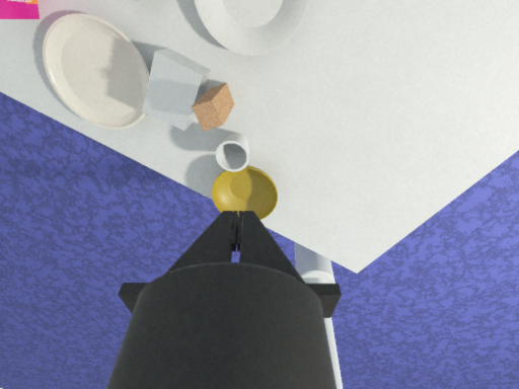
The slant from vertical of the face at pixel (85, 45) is 90 degrees.
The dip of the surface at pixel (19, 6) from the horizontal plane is 90 degrees.
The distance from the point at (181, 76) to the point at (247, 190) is 230mm.
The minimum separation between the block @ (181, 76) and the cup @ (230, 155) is 55mm.
